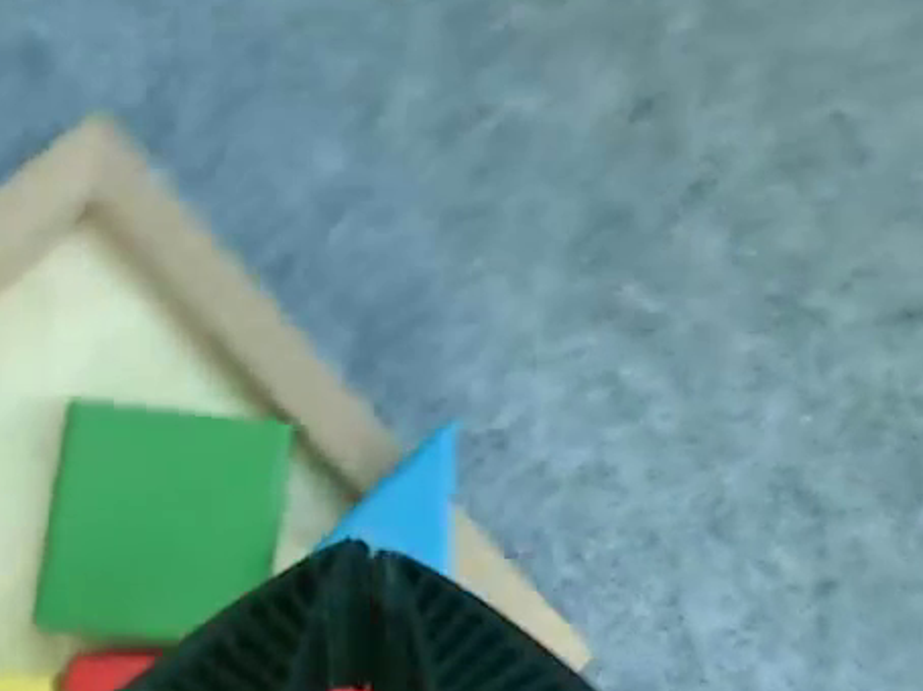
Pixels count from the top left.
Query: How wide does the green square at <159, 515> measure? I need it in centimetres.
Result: roughly 3 cm
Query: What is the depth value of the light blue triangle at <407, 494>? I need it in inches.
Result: Its depth is about 6 in.
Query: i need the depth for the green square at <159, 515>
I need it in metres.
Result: The depth is 0.14 m.
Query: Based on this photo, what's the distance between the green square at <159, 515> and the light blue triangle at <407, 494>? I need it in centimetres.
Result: 4 cm
